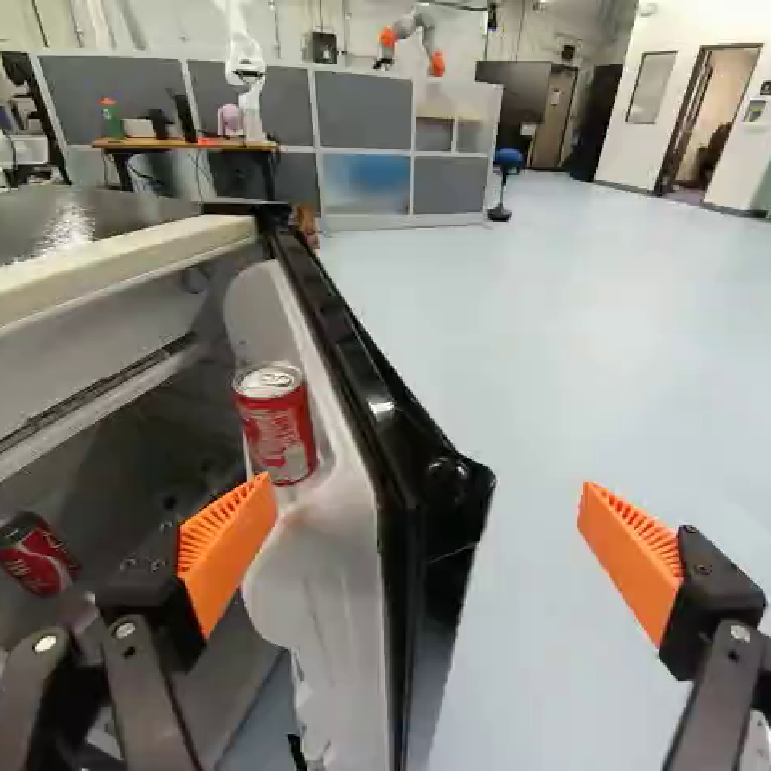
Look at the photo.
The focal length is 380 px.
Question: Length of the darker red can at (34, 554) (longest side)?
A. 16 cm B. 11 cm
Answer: B

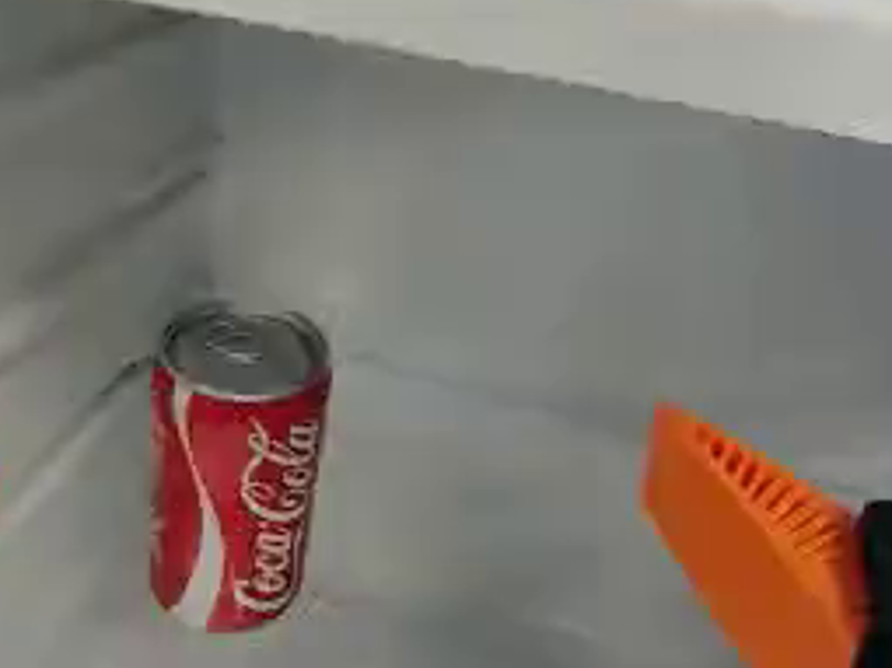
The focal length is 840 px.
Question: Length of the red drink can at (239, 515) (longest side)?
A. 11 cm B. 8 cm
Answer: A

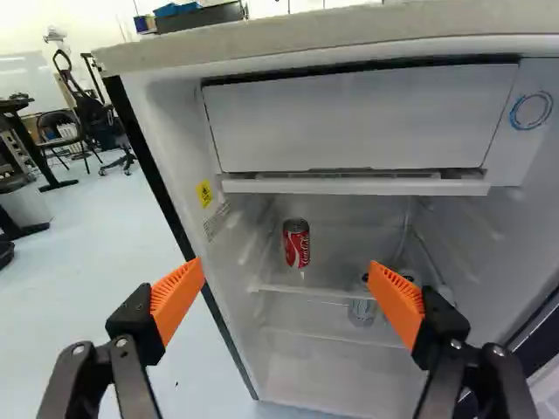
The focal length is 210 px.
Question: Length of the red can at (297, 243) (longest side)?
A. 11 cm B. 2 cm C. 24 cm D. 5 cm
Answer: A

